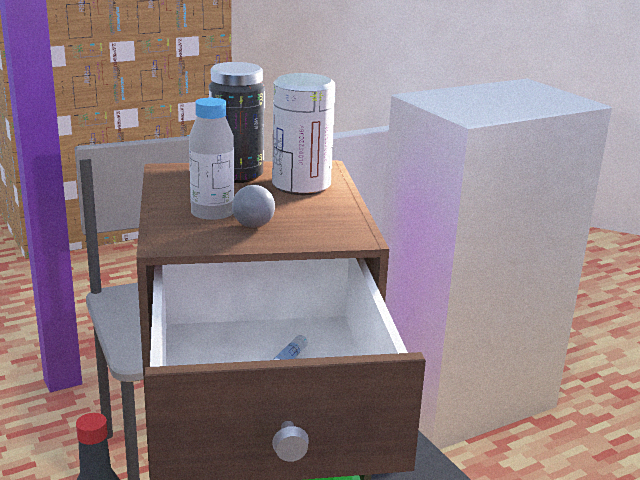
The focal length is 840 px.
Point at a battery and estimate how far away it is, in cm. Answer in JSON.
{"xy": [293, 348], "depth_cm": 83.9}
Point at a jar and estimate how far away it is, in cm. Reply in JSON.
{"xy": [242, 114], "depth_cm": 91.9}
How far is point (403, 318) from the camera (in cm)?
235.7
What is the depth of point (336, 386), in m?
0.652
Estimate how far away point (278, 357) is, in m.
0.821
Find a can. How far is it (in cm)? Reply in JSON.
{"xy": [302, 133], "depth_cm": 89.7}
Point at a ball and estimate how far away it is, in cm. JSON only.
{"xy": [253, 206], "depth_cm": 81.9}
